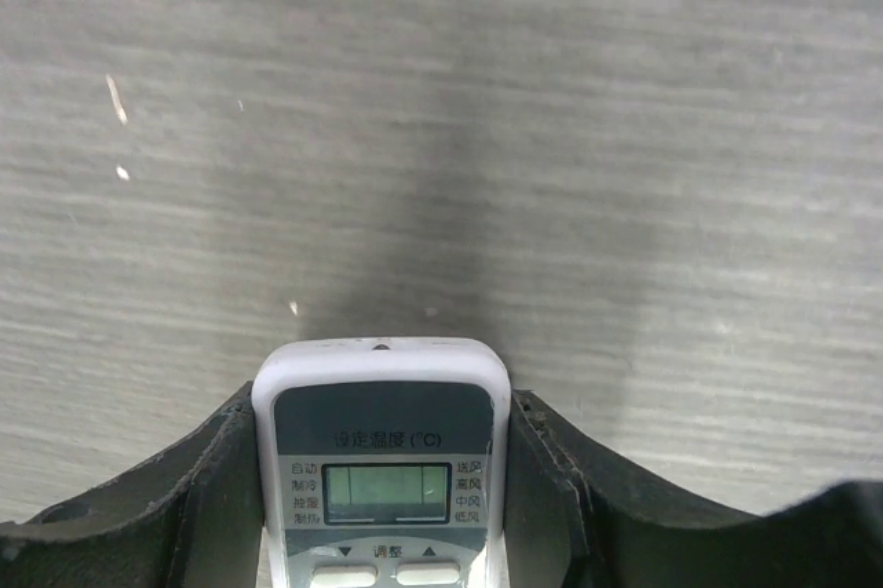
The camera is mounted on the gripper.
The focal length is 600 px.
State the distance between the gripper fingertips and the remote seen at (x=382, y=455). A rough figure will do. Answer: About 3 centimeters straight-line.
